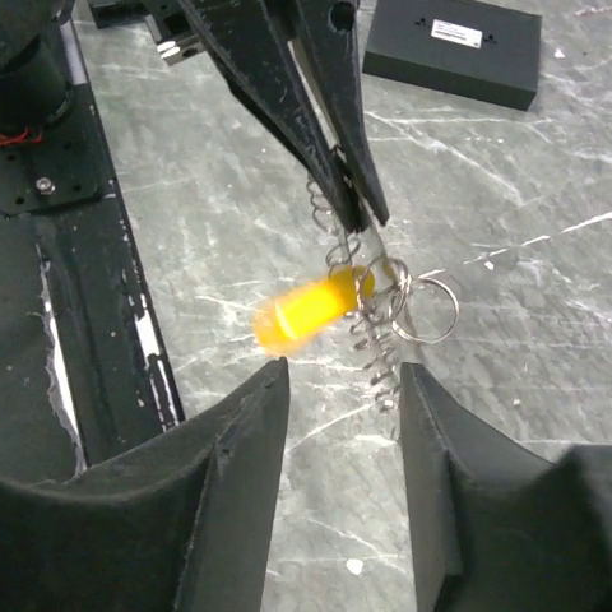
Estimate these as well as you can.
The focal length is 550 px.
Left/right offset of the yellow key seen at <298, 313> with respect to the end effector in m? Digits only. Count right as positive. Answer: -0.018
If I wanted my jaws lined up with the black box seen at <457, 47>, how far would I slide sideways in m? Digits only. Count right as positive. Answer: +0.086
